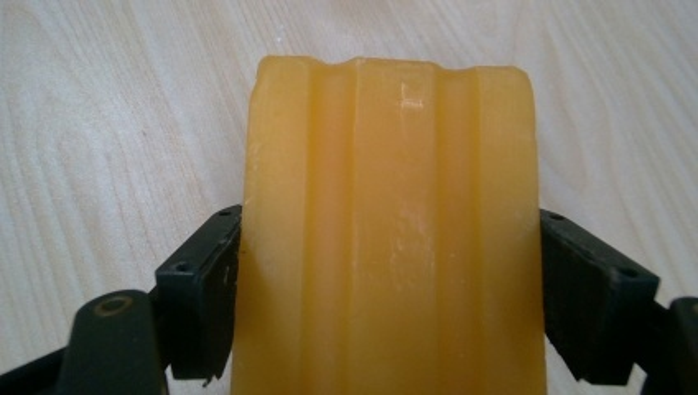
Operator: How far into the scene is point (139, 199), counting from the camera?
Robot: It's 12.3cm away.
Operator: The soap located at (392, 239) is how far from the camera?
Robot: It's 7.7cm away.
